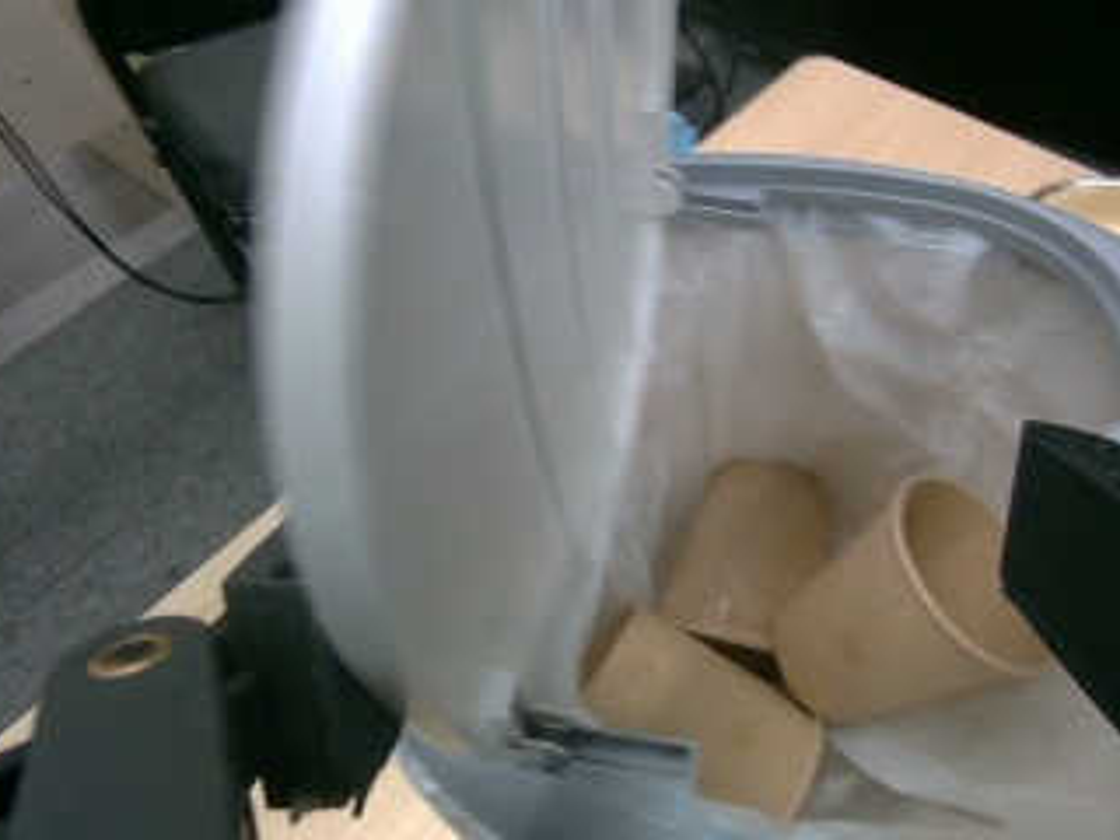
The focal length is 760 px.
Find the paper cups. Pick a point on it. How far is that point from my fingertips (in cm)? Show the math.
Where the fingertips would meet: at (726, 470), depth ≈ 11.4 cm
Paper cups: at (897, 593), depth ≈ 24.3 cm
Ahead = object depth − fingertip depth = 24.3 − 11.4 = 12.9 cm
Right of the fingertips ≈ 6.6 cm
Down from the fingertips ≈ 4.8 cm
Distance = √(ahead² + right² + down²) = √(12.9² + 6.6² + 4.8²) = 15.3 cm
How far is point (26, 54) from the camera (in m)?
1.108
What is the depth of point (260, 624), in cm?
6.1
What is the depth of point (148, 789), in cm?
4.6
